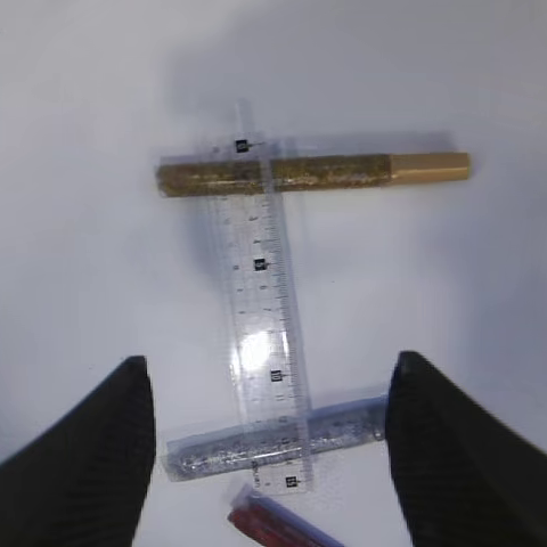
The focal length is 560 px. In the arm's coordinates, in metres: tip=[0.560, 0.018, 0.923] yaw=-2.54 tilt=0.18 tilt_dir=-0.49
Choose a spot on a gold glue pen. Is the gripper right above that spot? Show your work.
Gold glue pen: pixel (311, 171)
Where the gripper would land: (287, 230)
Error right in the picture ~ 0.010 m
Error up in the picture ~ 0.028 m
Picture right, in the arm's axes = (cos(yaw), sin(yaw)) = (cos(-2.54), sin(-2.54)) = (-0.824, -0.566)
Picture up, in the arm's axes = (-sin(yaw), cos(yaw)) = (0.566, -0.824)
Move = error right * picture right + error up * picture up = 0.010 * (-0.824, -0.566) + 0.028 * (0.566, -0.824) = (0.008, -0.029) m
New position = tip + move = (0.560, 0.018) + (0.008, -0.029) = (0.568, -0.011) m
Distance to move = sqrt(0.008**2 + (-0.029)**2) = 0.030 m
Lined up (within 0.02 m)? 0.030 >= 0.02, so no
